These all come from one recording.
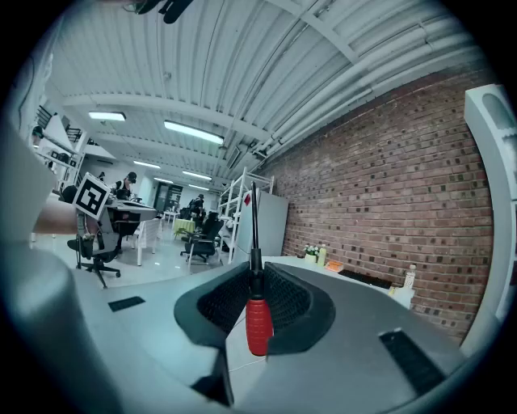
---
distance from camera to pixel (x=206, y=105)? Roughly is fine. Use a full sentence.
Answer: In this image, the depth of pixel (x=206, y=105) is roughly 6 ft.
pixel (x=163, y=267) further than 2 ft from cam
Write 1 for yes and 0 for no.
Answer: 1
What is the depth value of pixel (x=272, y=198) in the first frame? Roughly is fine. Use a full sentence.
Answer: Pixel (x=272, y=198) in the first frame lies at roughly 5 ft from the camera.
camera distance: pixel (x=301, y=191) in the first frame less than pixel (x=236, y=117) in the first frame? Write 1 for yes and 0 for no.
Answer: 1
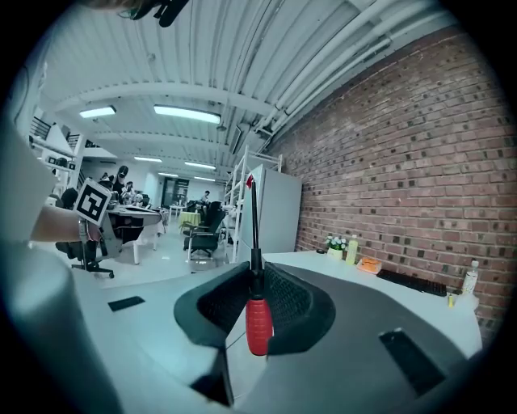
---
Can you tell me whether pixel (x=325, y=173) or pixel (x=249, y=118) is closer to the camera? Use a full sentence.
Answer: Out of pixel (x=325, y=173) and pixel (x=249, y=118), closest to the camera is pixel (x=325, y=173).
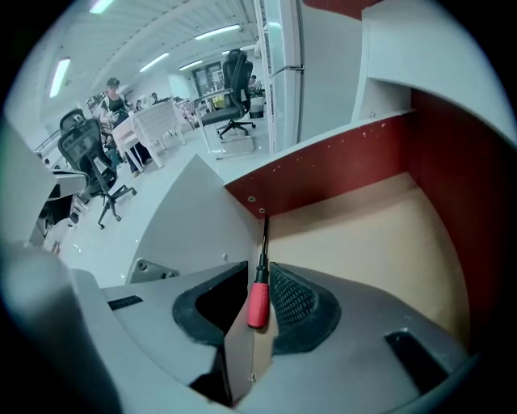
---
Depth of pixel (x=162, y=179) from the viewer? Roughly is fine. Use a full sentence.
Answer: Judging by eye, pixel (x=162, y=179) is 4 ft from the camera.
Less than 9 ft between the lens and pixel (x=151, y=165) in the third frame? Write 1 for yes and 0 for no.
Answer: 1
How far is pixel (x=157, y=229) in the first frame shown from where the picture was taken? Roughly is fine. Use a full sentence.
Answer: Pixel (x=157, y=229) in the first frame shown sits 7 ft from the camera.
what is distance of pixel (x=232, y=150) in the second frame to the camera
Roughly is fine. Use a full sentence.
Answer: Relative to the camera, pixel (x=232, y=150) in the second frame sits at a depth of 10 ft.
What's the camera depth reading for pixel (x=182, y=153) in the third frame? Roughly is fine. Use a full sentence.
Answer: Pixel (x=182, y=153) in the third frame has a depth from the camera of 5 ft.
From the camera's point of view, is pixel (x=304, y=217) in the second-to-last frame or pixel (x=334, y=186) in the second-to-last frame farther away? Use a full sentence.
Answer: Between pixel (x=334, y=186) in the second-to-last frame and pixel (x=304, y=217) in the second-to-last frame, the one lying at greater depth is pixel (x=304, y=217) in the second-to-last frame.
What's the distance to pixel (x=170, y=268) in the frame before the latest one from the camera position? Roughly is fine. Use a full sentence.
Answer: Relative to the camera, pixel (x=170, y=268) in the frame before the latest one sits at a depth of 5 ft.
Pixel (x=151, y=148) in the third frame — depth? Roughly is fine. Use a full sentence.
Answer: Relative to the camera, pixel (x=151, y=148) in the third frame sits at a depth of 4 ft.
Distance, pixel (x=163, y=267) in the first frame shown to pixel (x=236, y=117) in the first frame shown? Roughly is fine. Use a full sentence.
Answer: Taking depth into account, pixel (x=163, y=267) in the first frame shown and pixel (x=236, y=117) in the first frame shown are 10 ft apart.
